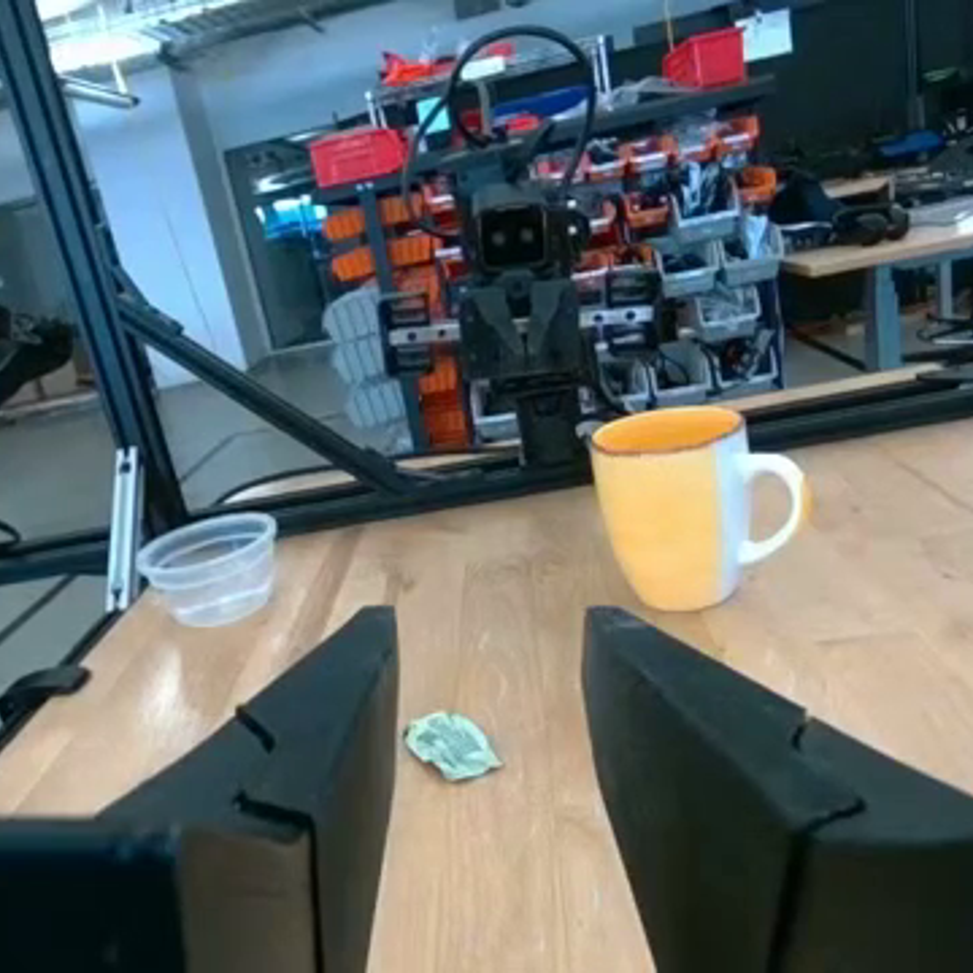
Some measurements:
Q: Along the tool's pointing axis, how far past the tip is the yellow cup (inches)? Round it. Reply in plain English.
A: Around 13 in to go.
Q: Which side would I find the yellow cup on relative to my fingers, left or right? Reply in plain English.
A: That's right.
